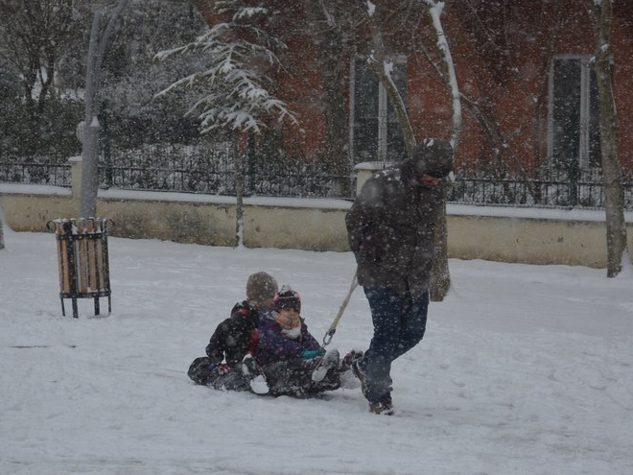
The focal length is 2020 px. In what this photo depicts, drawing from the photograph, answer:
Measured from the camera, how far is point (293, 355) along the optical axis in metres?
14.5

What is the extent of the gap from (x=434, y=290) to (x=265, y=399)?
1074cm

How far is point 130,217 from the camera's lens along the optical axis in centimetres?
3656

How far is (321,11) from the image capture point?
39279 mm

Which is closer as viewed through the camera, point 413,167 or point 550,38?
point 413,167

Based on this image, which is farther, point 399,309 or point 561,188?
point 561,188

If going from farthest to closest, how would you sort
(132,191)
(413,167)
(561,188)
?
(132,191) > (561,188) > (413,167)

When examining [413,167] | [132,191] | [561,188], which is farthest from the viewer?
[132,191]

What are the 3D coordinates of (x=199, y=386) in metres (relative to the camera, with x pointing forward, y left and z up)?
(14.62, 0.85, -1.08)

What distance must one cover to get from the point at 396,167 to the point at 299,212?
20.6 meters

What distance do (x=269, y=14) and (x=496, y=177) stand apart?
336 inches

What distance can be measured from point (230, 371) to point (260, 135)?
20859 mm

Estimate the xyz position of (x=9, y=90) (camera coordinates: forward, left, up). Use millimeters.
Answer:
(45952, 7011, 3347)

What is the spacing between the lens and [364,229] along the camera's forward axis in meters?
12.8

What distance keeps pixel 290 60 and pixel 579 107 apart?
234 inches

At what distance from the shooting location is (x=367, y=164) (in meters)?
32.2

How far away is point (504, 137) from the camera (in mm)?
39663

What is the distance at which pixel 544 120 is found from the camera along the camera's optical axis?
40071mm

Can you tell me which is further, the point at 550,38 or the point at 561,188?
the point at 550,38

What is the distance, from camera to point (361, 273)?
12884mm

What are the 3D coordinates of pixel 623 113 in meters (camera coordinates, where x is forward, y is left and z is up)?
(39.14, -5.97, 2.40)

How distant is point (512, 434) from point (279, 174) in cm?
2208

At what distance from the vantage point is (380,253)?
12.8 meters
